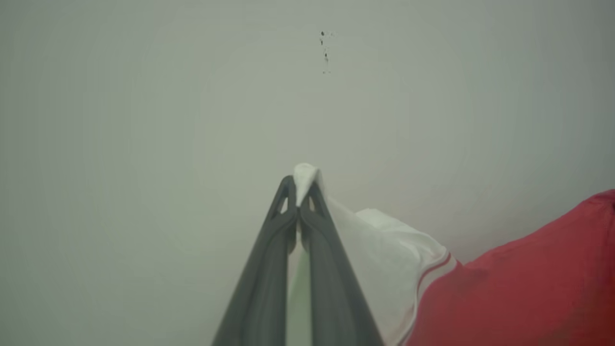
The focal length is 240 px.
camera range to point (332,106) (cm): 41.1
camera-to-point (217,84) distance (cm): 37.9
Euclidean distance point (198,120) to point (332,106) (cm): 22.5
sensor-to-point (162,240) distance (cm): 37.8
point (159,167) depth (from camera) (cm): 36.5
point (150,165) camera distance (cm): 36.3
camera depth of point (73,89) (cm): 34.4
point (150,165)–point (159,167) distance (cm): 1.5
